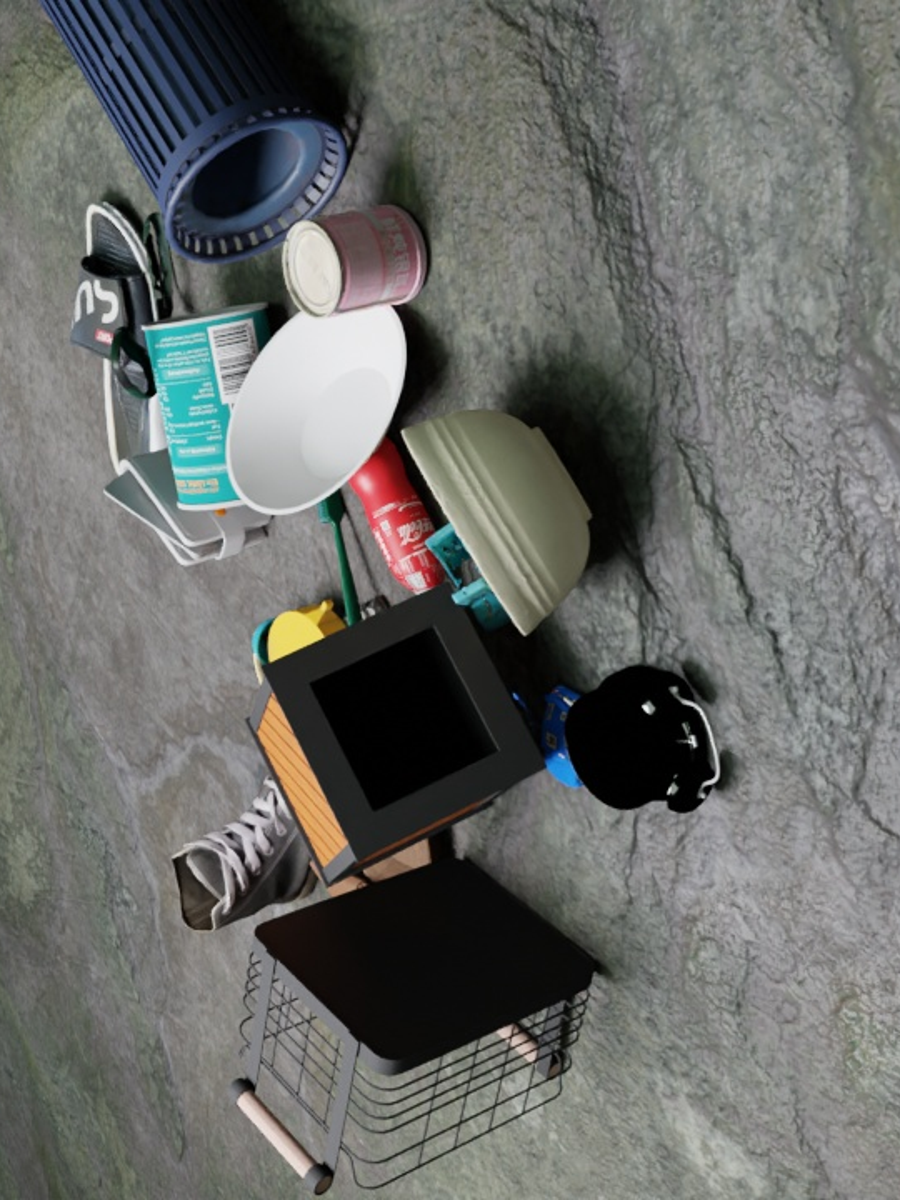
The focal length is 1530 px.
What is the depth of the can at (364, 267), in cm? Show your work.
Opposite edges: (282, 273), (428, 251)
Real size parallel to the image plane ≈ 10.0 cm
Size in pixels = √((428 − 282)² + (273 − 251)²) = 148 px
Depth = focal length × real size ÷ size in pixels = 1530 × 10.0 ÷ 148 = 103.4 cm
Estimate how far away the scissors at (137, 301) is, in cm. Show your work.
Opposite edges: (120, 208), (146, 399)
Real size parallel to the image plane ≈ 15.6 cm
Size in pixels = √((146 − 120)² + (399 − 208)²) = 193 px
Depth = focal length × real size ÷ size in pixels = 1530 × 15.6 ÷ 193 = 123.7 cm
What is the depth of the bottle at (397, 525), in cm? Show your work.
Opposite edges: (369, 457), (431, 589)
Real size parallel to the image plane ≈ 10.5 cm
Size in pixels = √((431 − 369)² + (589 − 457)²) = 146 px
Depth = focal length × real size ÷ size in pixels = 1530 × 10.5 ÷ 146 = 110.0 cm
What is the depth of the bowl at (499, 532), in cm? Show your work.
Opposite edges: (488, 409), (488, 627)
Real size parallel to the image plane ≈ 13.6 cm
Size in pixels = 627 − 409 = 218 px
Depth = focal length × real size ÷ size in pixels = 1530 × 13.6 ÷ 218 = 95.4 cm
